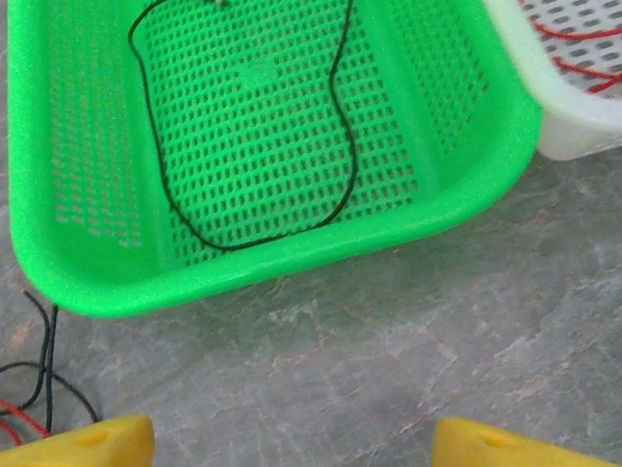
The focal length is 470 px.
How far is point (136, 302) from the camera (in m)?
0.213
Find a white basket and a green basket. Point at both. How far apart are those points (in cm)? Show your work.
White basket: pixel (575, 129), depth ≈ 19.5 cm
Green basket: pixel (23, 159), depth ≈ 25.2 cm
Gap across the image ≈ 26.5 cm
Depth gap = 25.2 − 19.5 = 5.7 cm
Straight-line distance = √(gap across the image² + depth gap²) = √(26.5² + 5.7²) = 27.1 cm
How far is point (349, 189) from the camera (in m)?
0.302
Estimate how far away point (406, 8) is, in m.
0.300
